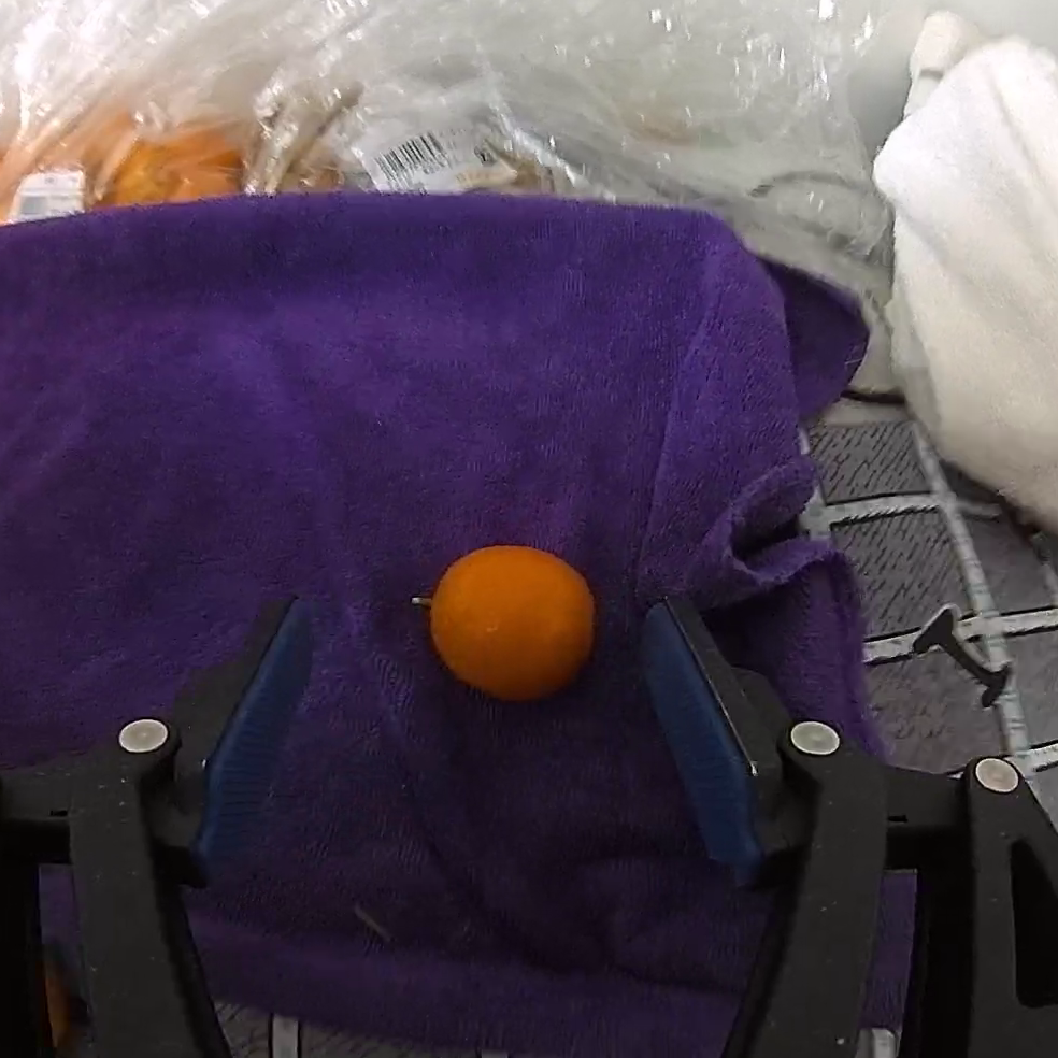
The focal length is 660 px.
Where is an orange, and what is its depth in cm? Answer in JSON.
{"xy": [510, 610], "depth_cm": 12.2}
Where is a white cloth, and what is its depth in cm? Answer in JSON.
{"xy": [994, 362], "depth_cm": 14.4}
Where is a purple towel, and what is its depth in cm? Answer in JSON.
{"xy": [122, 430], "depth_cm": 18.4}
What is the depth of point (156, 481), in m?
0.172
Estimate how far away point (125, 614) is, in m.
0.147
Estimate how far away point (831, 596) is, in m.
0.113
